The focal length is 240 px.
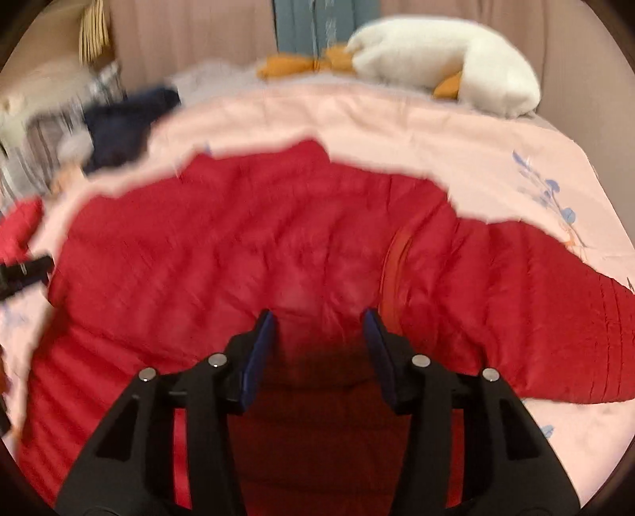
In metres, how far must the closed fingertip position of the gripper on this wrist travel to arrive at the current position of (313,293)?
0.018

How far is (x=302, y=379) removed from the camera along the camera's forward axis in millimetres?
107

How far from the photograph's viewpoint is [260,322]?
0.103 metres

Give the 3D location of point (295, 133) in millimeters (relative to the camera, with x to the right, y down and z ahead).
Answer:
(-38, -199, 372)

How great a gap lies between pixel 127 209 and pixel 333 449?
1.017ft

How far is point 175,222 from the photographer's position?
202 mm

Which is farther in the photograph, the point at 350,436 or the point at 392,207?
the point at 392,207

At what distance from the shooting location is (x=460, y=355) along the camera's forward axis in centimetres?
10.4

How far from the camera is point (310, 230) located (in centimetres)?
17.8

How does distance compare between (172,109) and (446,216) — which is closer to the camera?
(446,216)

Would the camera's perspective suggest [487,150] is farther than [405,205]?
Yes

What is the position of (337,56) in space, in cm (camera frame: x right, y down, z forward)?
(5.2, -53.2, 50.3)

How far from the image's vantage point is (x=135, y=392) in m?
0.051

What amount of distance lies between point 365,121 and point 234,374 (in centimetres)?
39.3

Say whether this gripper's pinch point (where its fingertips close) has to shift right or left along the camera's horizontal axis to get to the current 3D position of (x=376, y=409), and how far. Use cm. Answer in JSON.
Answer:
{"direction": "right", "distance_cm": 2.6}

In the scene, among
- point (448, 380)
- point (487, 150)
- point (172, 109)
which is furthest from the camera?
point (172, 109)

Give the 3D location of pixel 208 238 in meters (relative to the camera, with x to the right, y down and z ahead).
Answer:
(-0.090, -0.012, 0.187)

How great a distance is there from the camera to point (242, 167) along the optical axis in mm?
254

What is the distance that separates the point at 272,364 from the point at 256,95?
0.433 m

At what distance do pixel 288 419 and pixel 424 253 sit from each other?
129 millimetres

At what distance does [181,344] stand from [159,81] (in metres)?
1.469

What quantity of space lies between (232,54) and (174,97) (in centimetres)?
69.1

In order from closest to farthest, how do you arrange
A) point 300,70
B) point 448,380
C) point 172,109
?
point 448,380 < point 172,109 < point 300,70

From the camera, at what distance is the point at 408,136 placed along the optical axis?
1.102ft

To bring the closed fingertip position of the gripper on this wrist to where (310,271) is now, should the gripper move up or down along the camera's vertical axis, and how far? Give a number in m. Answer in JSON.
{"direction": "up", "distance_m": 0.025}

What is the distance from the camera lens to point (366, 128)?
35.2 centimetres

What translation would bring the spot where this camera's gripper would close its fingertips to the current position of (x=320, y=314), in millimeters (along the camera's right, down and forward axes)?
(0, -3, 2)
